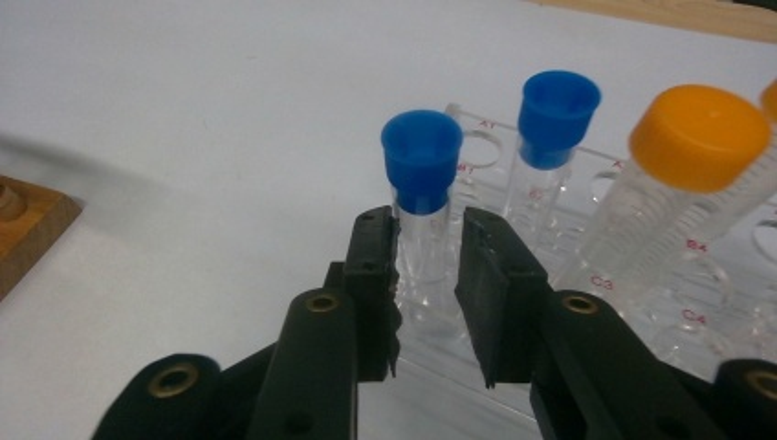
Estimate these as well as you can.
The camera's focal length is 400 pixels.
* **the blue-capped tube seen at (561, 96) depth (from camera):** 8.9 centimeters
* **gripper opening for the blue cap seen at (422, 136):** 1.3 centimeters
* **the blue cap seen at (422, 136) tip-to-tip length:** 2.0 centimeters
